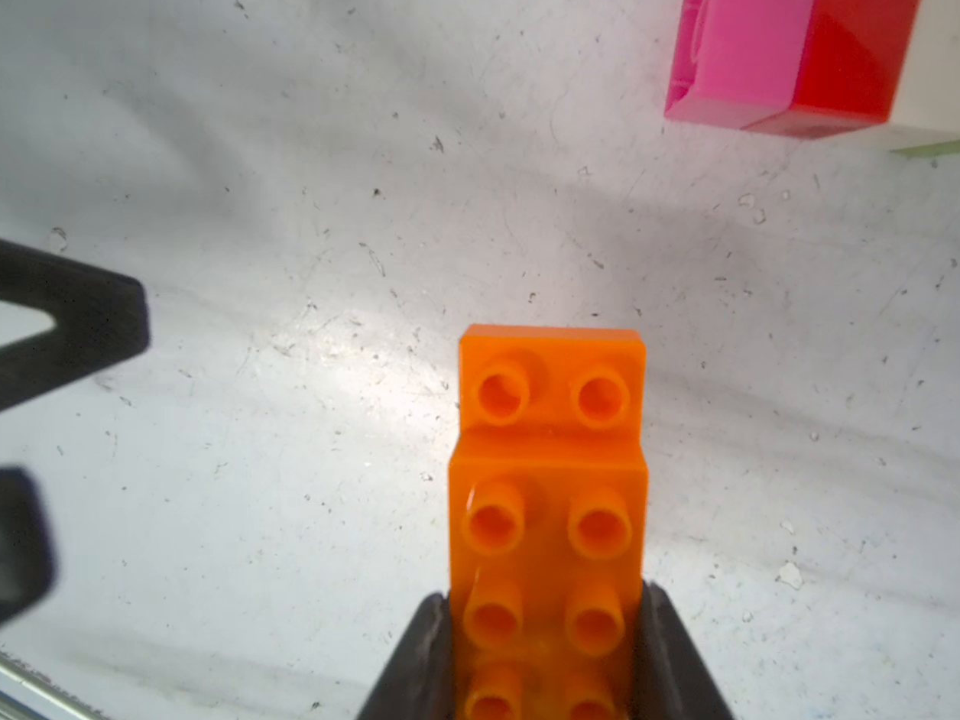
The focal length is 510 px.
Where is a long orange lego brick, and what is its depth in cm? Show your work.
Position in the image: (545, 497)
Opposite edges: (449, 556), (643, 556)
Size in pixels = 643 - 449 = 194 px
Real size ≈ 2.9 cm
Depth = focal length * real size / size in pixels = 510 * 2.9 / 194 = 7.6 cm
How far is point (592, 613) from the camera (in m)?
0.08
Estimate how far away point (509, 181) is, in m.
0.12
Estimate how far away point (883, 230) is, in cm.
12.4
